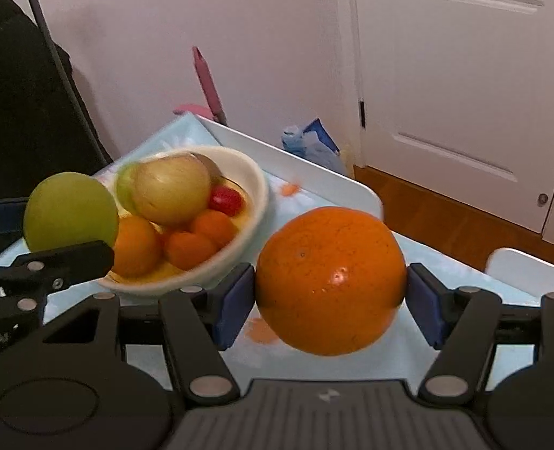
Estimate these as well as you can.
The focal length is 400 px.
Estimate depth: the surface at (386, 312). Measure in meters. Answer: 0.124 meters
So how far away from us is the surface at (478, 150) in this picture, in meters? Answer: 1.177 meters
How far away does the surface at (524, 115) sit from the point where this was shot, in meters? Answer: 0.972 meters
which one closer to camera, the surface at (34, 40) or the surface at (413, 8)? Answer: The surface at (34, 40)
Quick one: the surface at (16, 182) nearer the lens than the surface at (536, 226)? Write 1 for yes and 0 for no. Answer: 1
